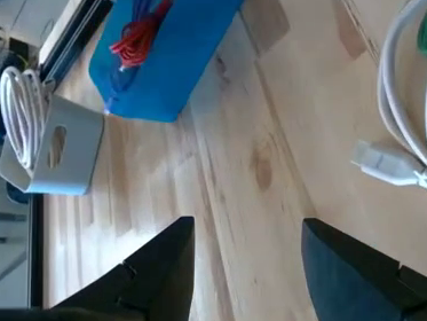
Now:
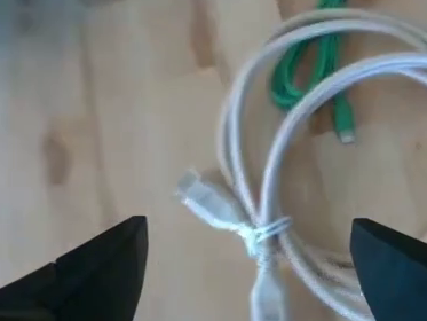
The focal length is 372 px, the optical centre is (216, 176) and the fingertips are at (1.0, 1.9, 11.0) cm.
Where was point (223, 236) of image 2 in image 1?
[409, 190]
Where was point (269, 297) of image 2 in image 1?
out of view
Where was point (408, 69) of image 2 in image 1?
out of view
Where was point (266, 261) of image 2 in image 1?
out of view
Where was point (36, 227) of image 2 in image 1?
[257, 226]
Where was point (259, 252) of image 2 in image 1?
out of view
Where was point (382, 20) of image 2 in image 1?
out of view
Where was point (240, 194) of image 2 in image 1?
[412, 148]
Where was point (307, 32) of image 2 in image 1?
out of view
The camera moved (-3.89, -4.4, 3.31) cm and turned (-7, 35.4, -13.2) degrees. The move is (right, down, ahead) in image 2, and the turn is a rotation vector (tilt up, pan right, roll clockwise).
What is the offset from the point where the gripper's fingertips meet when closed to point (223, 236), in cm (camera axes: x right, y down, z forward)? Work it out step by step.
In image 1: (409, 190)
Lens distortion: small
Without the rotation = (409, 190) rotated by (7, -35.4, 13.2) degrees = (163, 158)
Disparity in y = 158 - 236 = -78 px
Pixels from centre = 158 - 176 = -18 px
Depth = (focal length · move down - pixels from centre · move ahead) / disparity = (372 · (-4.4) - (-18) · 3.31) / (-78) = (-1636.8 - (-59.58)) / (-78) = -1577.22 / (-78) = 20.2 cm
Right of the camera = (x - centre x) · depth / focal length = (223 - 216) · 20.2 / 372 = 0.4 cm
Down from the camera = (y - centre y) · depth / focal length = (236 - 176) · 20.2 / 372 = 3.3 cm
From the fingertips = (right, down, depth) - fingertips = (0.4, 3.3, 20.2) - (1.0, 1.9, 11.0) = (-0.6, 1.4, 9.2) cm
If I closed now, would that point be between the fingertips? no
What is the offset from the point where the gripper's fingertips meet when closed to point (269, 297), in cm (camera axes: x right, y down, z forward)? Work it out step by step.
In image 1: out of view, so can't triangulate
Depth ≈ 18.4 cm
Right of the camera = (x - centre x) · depth / focal length = (269 - 216) · 18.4 / 372 = 2.6 cm
Down from the camera = (y - centre y) · depth / focal length = (297 - 176) · 18.4 / 372 = 6.0 cm
From the fingertips = (right, down, depth) - fingertips = (2.6, 6.0, 18.4) - (1.0, 1.9, 11.0) = (1.6, 4.1, 7.4) cm
If I closed now, would that point be between the fingertips? no
